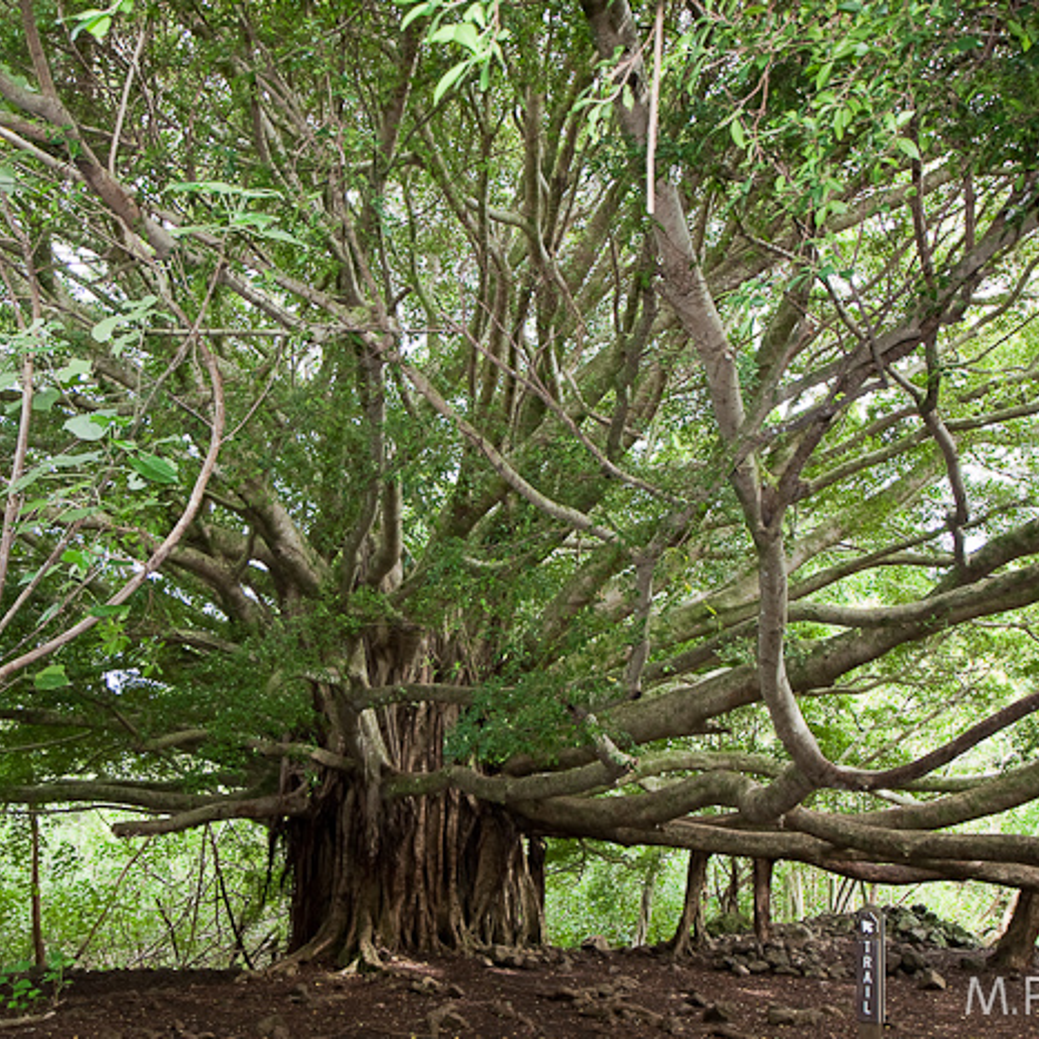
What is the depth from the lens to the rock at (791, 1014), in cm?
528.1
